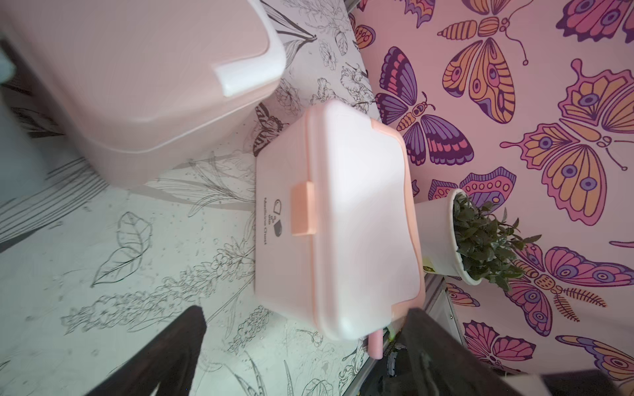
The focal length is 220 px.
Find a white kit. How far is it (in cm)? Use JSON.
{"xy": [359, 223], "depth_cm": 21.1}
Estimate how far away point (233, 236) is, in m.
0.287
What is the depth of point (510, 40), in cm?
41.4
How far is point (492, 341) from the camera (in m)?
0.579
